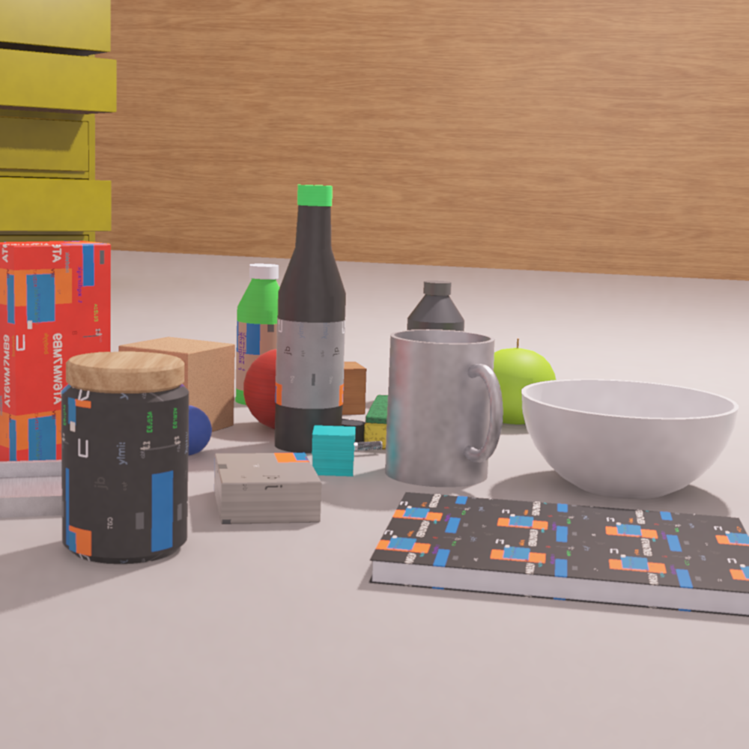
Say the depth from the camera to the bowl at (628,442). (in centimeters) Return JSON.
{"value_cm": 87.5}
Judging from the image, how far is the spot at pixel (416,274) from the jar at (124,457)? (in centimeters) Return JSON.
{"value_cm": 233.7}
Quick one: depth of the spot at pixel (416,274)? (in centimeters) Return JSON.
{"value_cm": 301.7}
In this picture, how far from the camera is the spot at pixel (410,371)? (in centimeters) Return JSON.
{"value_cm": 93.5}
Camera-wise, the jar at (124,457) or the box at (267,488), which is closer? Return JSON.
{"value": "jar"}
